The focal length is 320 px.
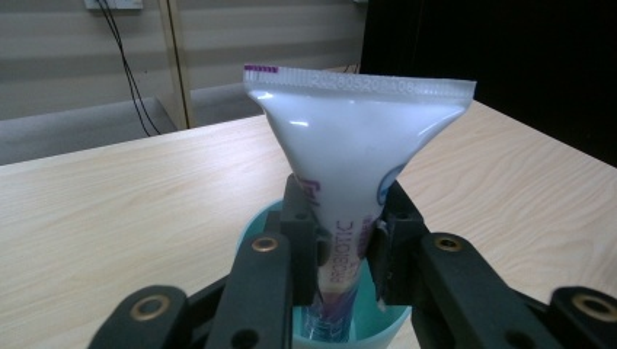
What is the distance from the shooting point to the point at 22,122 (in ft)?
4.412

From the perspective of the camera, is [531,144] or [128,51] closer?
[531,144]

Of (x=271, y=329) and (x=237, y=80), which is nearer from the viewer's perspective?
(x=271, y=329)

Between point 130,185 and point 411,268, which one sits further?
point 130,185

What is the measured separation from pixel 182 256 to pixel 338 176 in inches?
8.75

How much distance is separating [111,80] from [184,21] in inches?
13.98

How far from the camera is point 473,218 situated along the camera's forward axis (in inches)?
12.92

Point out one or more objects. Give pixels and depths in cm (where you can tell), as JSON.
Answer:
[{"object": "teal cup", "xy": [379, 327]}, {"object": "white toothpaste tube", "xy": [349, 167], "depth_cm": 7.7}]

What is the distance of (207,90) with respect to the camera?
1.564 meters

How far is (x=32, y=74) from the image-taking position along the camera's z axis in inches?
40.98

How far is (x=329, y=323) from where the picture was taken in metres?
0.107

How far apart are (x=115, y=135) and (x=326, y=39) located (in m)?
1.083

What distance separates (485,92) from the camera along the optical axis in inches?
45.05

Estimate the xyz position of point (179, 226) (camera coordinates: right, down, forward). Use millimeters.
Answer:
(-116, 46, 284)

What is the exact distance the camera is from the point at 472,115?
52.7 centimetres

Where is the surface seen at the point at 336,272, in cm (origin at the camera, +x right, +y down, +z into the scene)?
(0.8, 2.9, 9.3)

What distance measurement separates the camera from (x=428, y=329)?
0.226ft

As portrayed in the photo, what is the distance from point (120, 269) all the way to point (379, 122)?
25.1cm
